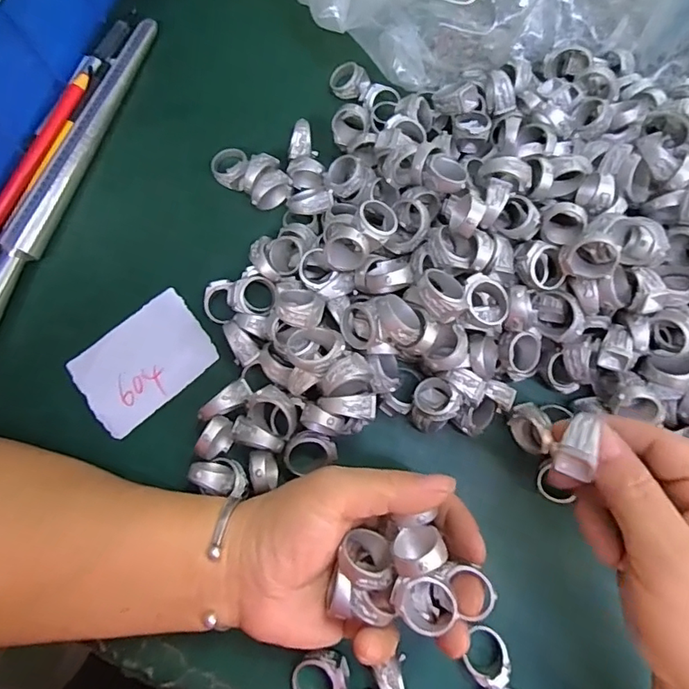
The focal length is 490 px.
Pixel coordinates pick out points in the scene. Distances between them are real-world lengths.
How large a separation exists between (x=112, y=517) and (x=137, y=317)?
116 mm

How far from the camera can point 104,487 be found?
0.810 ft

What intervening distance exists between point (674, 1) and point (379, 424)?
0.309 metres

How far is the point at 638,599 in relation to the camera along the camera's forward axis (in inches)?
7.89

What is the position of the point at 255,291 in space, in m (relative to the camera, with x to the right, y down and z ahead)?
(-0.055, -0.034, 0.298)

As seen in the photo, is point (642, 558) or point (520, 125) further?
point (520, 125)

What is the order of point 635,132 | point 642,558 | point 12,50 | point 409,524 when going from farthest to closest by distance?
point 635,132 > point 12,50 > point 409,524 > point 642,558

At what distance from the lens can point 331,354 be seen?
0.844 ft

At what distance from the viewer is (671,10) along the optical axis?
28.6cm

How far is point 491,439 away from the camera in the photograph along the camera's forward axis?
0.296m

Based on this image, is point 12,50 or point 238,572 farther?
point 12,50

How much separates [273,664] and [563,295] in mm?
248

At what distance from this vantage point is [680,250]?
0.893ft

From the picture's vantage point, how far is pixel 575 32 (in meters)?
0.313

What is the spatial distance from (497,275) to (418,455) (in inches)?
4.53

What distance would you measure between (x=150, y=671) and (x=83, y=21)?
1.271 ft

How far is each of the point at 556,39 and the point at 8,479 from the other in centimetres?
40.5

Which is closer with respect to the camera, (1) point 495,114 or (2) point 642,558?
(2) point 642,558

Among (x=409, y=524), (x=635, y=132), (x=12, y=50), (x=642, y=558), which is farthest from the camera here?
(x=635, y=132)

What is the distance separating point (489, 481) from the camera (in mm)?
298

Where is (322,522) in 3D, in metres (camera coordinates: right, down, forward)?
(-0.010, 0.076, 0.221)

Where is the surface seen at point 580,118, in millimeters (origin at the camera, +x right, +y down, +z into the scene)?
(144, -139, 292)

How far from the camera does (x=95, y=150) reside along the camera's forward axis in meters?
0.304
